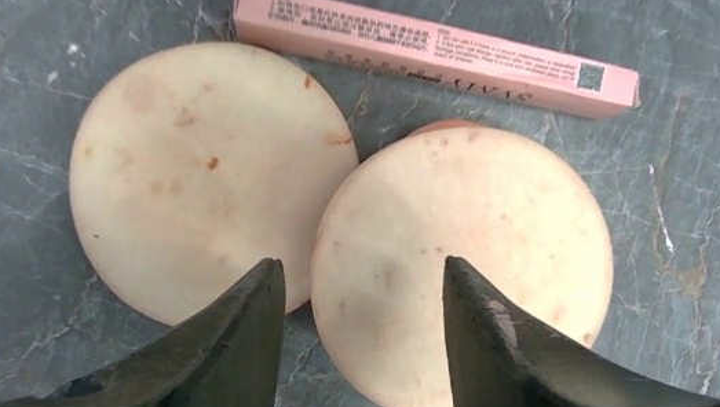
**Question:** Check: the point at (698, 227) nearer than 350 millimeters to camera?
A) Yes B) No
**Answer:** A)

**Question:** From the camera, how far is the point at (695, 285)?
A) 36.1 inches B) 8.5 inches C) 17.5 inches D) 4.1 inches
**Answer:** B)

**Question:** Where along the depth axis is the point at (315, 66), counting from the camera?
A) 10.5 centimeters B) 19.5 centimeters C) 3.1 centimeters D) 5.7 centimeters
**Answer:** B)

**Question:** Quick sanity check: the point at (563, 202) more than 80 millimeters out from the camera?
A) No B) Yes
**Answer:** B)

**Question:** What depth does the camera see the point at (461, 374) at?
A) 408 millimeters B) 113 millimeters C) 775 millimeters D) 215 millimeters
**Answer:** B)

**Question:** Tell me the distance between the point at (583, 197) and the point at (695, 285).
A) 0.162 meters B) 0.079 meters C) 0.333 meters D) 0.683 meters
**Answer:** B)

